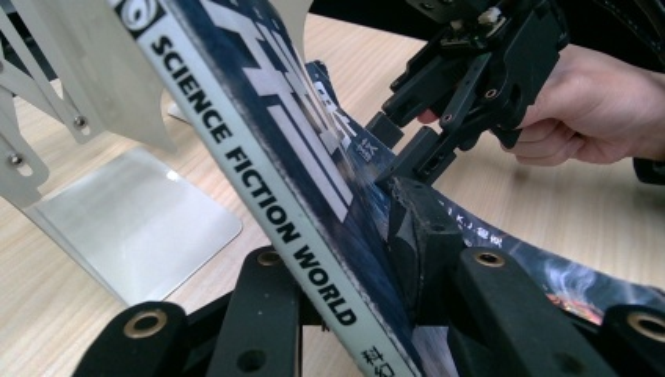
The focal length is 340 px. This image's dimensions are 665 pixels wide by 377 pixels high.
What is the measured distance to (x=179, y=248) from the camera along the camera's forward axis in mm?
226

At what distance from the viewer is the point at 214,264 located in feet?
0.719

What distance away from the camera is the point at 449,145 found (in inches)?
6.95

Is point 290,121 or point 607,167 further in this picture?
point 607,167

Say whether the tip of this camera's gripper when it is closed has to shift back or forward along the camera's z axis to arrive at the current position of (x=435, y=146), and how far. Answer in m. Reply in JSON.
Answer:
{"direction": "forward", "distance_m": 0.063}

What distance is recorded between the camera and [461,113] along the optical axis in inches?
6.69

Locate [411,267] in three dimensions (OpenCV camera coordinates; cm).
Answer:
(1.9, 1.9, 8.3)

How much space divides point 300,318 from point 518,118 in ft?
0.509

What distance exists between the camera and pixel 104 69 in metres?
0.227

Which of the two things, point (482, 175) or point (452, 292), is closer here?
point (452, 292)

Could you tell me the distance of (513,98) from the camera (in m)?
0.166

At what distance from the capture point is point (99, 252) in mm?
223

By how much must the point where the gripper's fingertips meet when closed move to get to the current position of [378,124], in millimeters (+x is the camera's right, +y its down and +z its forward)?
(22, -51, 117)

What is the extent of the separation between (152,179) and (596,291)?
0.314m

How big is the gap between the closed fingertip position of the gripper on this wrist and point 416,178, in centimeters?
7.8

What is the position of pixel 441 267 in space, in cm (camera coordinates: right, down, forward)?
(2.5, 1.8, 7.8)

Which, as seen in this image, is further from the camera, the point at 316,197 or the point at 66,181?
the point at 66,181

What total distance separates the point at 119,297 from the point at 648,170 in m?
0.359

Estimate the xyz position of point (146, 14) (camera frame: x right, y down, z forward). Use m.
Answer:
(-0.026, -0.024, 0.047)

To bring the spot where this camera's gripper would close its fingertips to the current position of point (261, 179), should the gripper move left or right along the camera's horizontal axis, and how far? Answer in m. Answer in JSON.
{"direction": "left", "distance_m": 0.021}

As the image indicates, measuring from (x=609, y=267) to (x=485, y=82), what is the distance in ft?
0.507

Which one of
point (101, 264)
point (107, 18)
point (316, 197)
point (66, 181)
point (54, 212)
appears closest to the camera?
point (316, 197)

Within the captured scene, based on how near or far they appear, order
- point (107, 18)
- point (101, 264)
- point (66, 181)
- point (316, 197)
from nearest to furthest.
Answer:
point (316, 197) → point (107, 18) → point (101, 264) → point (66, 181)

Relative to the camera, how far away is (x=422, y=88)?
0.226 meters

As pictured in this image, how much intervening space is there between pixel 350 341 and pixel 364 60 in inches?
15.44

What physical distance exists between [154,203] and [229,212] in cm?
5.8

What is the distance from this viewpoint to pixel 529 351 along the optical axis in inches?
1.92
